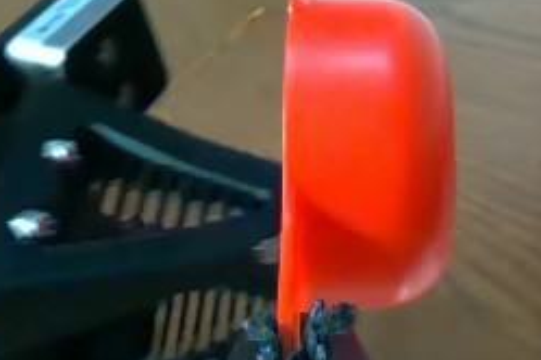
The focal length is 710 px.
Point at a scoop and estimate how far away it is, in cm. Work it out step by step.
Location: (366, 76)
Endpoints: (283, 166), (453, 170)
Size in the image = sqrt((453 - 283)^2 + (170 - 166)^2) = 170 px
True size ≈ 2.7 cm
Depth = focal length * true size / size in the image = 710 * 2.7 / 170 = 11.3 cm
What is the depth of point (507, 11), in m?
0.614
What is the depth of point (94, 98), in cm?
17.0
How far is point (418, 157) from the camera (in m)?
0.109
